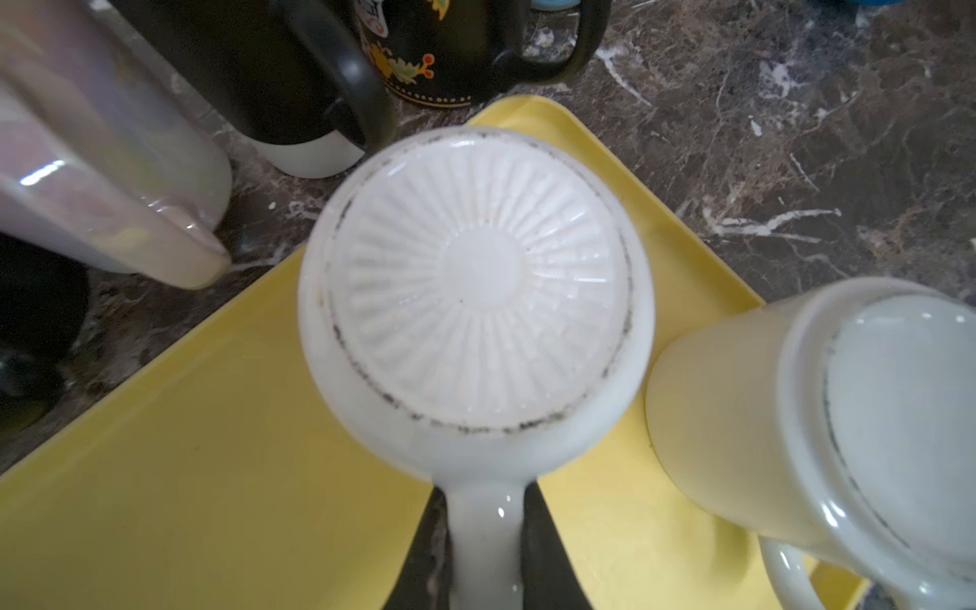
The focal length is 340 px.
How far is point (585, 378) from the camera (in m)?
0.075
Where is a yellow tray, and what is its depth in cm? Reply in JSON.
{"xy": [205, 494], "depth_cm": 15.1}
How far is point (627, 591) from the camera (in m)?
0.148
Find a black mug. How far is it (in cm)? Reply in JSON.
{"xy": [442, 47], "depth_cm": 17.3}
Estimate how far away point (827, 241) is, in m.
0.199
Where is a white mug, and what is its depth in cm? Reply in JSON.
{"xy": [476, 295], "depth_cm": 8.0}
